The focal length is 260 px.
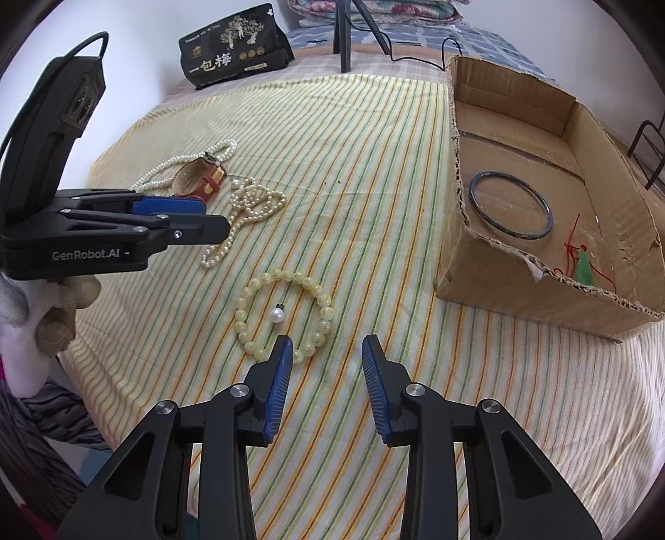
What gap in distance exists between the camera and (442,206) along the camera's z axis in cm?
15.9

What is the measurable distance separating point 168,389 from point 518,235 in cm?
24.9

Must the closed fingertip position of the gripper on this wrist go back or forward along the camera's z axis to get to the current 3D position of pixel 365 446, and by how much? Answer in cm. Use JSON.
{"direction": "back", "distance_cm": 2.2}

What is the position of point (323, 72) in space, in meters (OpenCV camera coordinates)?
(-0.006, -0.324, 0.312)

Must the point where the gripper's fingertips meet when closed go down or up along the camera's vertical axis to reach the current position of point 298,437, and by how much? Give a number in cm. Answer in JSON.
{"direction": "down", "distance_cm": 4.7}

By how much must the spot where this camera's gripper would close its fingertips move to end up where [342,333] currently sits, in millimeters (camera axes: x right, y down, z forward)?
(7, -6, 6)

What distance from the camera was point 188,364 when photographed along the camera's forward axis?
0.141 metres

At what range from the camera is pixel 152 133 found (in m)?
0.326

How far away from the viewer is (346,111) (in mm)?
232

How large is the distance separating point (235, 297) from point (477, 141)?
236 millimetres

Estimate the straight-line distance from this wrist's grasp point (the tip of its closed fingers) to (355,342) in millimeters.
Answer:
14

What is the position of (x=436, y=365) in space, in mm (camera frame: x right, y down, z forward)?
(56, 46, 118)

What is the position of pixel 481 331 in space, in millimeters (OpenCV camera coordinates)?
(85, 30, 121)

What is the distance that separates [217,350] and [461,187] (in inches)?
6.13

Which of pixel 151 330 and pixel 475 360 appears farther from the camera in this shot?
pixel 151 330

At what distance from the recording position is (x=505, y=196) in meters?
0.148

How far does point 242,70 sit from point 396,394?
22.11 inches

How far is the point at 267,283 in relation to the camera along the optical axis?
15.5 cm

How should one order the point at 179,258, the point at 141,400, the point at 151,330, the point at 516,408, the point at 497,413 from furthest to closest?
the point at 179,258
the point at 151,330
the point at 141,400
the point at 516,408
the point at 497,413

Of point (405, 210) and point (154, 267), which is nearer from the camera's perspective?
point (405, 210)

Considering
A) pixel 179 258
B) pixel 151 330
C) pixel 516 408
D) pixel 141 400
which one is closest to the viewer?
pixel 516 408

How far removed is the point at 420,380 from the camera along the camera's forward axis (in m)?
0.116

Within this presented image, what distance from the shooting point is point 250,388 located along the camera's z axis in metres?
0.077

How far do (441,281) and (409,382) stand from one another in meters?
0.062

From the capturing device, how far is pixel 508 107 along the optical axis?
0.608 feet

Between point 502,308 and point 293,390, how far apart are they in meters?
0.121

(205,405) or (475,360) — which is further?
(475,360)
